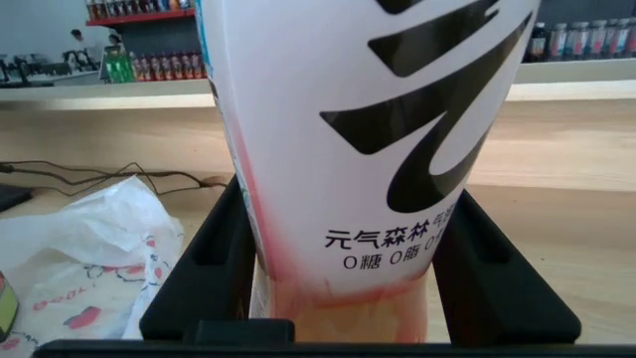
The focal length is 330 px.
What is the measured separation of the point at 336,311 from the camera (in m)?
0.089

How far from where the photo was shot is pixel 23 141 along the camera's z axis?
2.505 ft

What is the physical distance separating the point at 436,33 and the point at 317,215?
0.130 feet

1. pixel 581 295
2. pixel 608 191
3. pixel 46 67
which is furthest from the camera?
pixel 46 67

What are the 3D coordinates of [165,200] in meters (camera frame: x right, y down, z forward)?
(-0.264, 0.035, 0.568)

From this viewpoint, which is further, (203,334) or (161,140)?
(161,140)

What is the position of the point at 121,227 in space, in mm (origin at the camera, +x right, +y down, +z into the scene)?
(-256, 61, 425)

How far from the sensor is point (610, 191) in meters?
0.463

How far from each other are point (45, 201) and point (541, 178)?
86.1cm

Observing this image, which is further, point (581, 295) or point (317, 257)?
point (581, 295)

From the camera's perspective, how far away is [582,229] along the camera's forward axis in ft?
1.315

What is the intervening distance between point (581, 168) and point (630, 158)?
5.4cm

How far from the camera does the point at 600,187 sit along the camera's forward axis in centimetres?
46.9

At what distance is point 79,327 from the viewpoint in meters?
0.325

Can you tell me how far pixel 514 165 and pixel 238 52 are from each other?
53.2cm

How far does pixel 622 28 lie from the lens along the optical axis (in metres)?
1.178

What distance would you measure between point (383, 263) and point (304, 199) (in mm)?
27

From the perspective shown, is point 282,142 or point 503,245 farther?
point 503,245

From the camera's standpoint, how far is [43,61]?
10.557 feet

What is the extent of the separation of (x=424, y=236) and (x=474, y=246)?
0.018 metres

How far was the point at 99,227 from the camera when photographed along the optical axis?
42.8cm

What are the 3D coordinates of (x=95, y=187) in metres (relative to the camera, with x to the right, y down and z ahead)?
(-0.436, 0.014, 0.638)

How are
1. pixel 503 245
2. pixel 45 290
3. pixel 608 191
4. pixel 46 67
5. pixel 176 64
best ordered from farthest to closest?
pixel 46 67, pixel 176 64, pixel 608 191, pixel 45 290, pixel 503 245
